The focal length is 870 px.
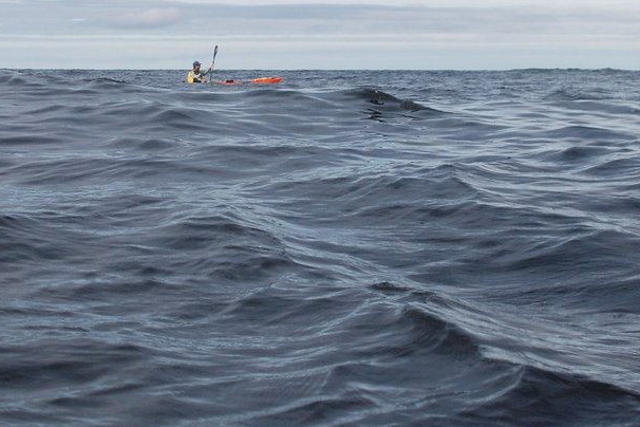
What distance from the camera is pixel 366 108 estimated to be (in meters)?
20.9

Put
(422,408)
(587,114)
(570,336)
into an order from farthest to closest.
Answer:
(587,114)
(570,336)
(422,408)

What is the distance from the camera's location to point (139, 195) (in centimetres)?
1074

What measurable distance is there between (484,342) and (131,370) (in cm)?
227

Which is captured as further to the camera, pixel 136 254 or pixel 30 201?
pixel 30 201

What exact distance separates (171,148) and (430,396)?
996cm

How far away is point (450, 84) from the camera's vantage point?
5612 centimetres

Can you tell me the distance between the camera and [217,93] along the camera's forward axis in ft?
75.0

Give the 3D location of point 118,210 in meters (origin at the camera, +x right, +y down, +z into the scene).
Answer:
(-2.28, -0.03, 9.93)

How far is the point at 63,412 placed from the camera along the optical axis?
15.7ft

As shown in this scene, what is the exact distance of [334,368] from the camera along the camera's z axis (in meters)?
5.37

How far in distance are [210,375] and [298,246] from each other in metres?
3.21

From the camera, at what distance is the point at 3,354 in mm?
5571

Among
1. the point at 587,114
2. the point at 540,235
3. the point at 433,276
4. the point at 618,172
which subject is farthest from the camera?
the point at 587,114

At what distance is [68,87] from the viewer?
22.3 metres

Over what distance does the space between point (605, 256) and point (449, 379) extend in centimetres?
363

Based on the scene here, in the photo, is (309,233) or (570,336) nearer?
(570,336)

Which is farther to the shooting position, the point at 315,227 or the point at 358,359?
the point at 315,227

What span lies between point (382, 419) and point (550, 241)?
4.59 m

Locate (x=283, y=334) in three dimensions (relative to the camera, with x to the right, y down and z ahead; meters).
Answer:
(-0.25, 0.85, 6.09)

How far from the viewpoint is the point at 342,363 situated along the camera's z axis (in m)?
5.46

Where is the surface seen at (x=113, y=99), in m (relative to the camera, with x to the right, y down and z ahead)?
(-4.70, -2.59, 19.91)

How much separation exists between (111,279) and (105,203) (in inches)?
123
